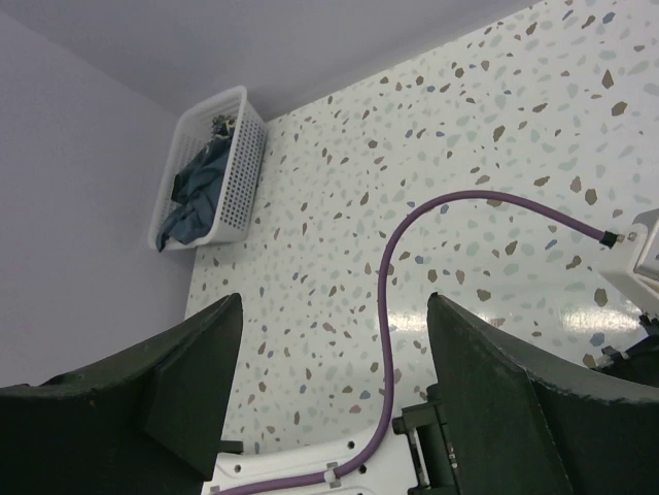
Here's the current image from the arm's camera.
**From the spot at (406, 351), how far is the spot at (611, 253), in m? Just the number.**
0.336

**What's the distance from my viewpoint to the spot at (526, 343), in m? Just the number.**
0.097

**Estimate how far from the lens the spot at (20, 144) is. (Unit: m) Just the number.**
0.750

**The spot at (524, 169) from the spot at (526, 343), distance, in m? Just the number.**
0.493

